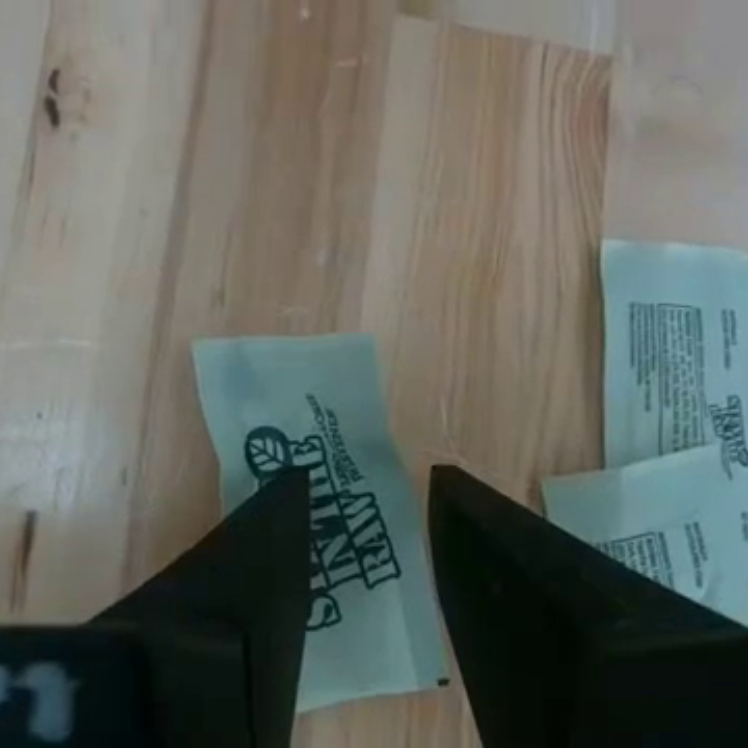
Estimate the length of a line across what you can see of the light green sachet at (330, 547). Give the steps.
True size ≈ 5.9 cm
Opposite edges: (284, 339), (363, 696)
Apparent size = √((363 - 284)² + (696 - 339)²) = 366 px
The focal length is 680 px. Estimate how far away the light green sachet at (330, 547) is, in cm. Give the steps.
Depth = focal length × true size / apparent size = 680 × 5.9 / 366 = 11.0 cm
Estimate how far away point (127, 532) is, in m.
0.11
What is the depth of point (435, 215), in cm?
11.8
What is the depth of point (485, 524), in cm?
8.3
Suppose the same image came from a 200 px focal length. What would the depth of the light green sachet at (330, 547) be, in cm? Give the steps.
Depth = focal length × true size / apparent size = 200 × 5.9 / 366 = 3.2 cm
